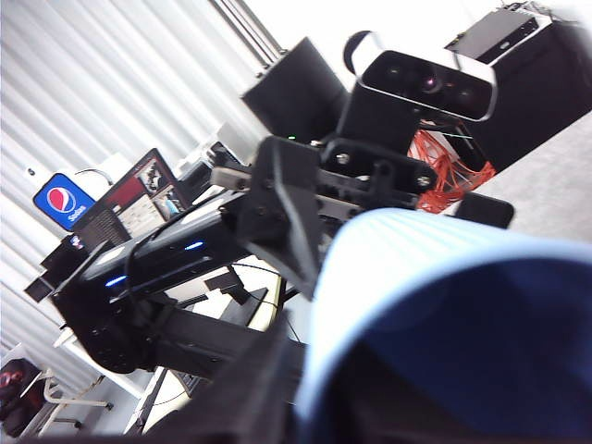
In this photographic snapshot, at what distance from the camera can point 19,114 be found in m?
2.606

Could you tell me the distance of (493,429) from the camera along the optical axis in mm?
135

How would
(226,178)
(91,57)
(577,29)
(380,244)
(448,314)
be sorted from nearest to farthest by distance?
(380,244) → (448,314) → (226,178) → (577,29) → (91,57)

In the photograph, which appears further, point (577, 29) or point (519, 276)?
point (577, 29)

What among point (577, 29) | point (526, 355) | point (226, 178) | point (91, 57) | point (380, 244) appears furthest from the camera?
point (91, 57)

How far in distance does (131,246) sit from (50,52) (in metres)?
2.599

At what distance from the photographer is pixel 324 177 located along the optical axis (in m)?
0.235

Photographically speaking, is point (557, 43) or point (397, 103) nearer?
point (397, 103)

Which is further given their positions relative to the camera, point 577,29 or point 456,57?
point 577,29

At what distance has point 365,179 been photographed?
24.1cm

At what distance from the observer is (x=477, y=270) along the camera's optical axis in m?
0.147

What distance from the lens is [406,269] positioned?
0.083 meters

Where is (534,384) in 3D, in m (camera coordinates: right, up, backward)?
(0.072, -0.051, -0.132)

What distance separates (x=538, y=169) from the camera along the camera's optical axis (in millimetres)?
703

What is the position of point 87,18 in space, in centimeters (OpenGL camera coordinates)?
(-119.7, 112.1, -232.1)

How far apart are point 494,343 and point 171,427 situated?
0.115 metres

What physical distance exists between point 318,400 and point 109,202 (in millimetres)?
1006

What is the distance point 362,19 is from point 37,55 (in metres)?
1.870

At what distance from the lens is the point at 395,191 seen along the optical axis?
23.9cm

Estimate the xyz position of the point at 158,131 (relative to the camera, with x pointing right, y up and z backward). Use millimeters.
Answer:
(-905, 554, -2613)

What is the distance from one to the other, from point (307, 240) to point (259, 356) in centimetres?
10.3

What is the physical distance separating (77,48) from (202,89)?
729mm

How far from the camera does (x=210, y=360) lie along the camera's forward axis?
17.29 inches
